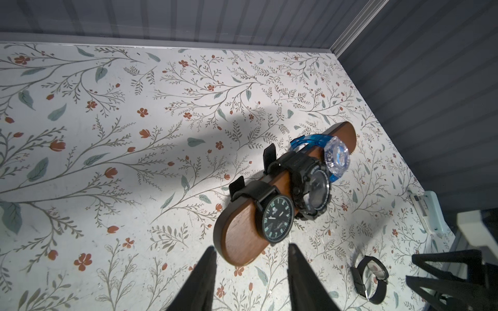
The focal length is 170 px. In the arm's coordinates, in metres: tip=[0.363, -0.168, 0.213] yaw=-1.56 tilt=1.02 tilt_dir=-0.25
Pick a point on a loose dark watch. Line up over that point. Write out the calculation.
Loose dark watch: pixel (370, 277)
Where the gripper would land: (225, 254)
Offset right in the image ≈ 0.354 m
Offset up in the image ≈ -0.036 m
Image right, in the arm's axes = (cos(yaw), sin(yaw)) = (cos(-1.56), sin(-1.56)) = (0.011, -1.000)
Image up, in the arm's axes = (-sin(yaw), cos(yaw)) = (1.000, 0.011)
Move = offset right × image right + offset up × image up = 0.354 × (0.011, -1.000) + (-0.036) × (1.000, 0.011) = (-0.032, -0.354) m
New position = tip + move = (0.363, -0.168) + (-0.032, -0.354) = (0.331, -0.522) m
Length of the move = √((-0.032)² + (-0.354)²) = 0.355 m
Lined up before moving (within 0.02 m)? 0.355 ≥ 0.02, so no
